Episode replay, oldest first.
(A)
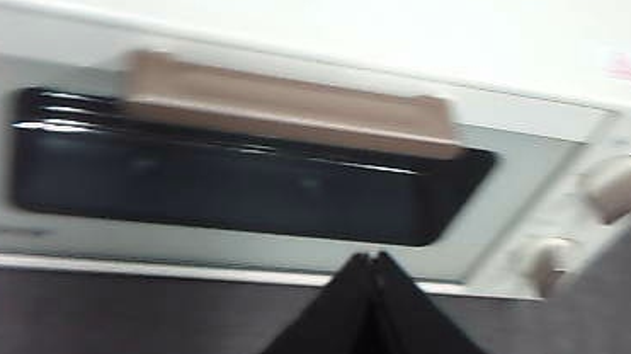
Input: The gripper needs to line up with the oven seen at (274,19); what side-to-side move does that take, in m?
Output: 0.040 metres left.
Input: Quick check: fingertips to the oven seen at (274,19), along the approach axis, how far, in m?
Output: 0.208 metres.
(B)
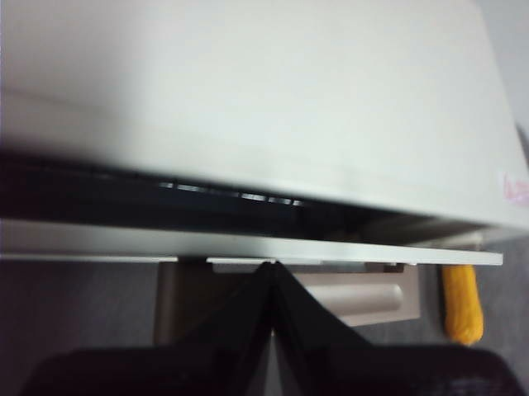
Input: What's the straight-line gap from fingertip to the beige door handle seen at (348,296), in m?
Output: 0.062 metres.
